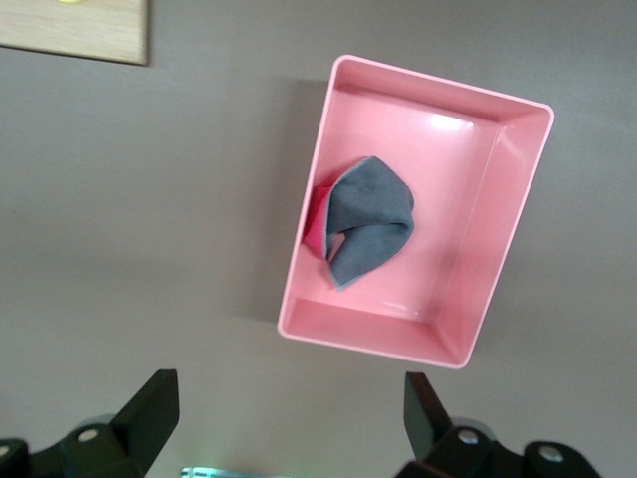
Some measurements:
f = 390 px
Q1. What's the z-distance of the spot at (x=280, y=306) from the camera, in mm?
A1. 557 mm.

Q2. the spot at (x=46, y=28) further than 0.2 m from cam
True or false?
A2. True.

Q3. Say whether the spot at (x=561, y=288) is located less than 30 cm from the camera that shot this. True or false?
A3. False.

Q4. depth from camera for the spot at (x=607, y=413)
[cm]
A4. 61.6 cm.

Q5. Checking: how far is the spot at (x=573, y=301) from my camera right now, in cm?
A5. 56.4 cm.

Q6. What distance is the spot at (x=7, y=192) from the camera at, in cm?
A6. 50.8 cm.

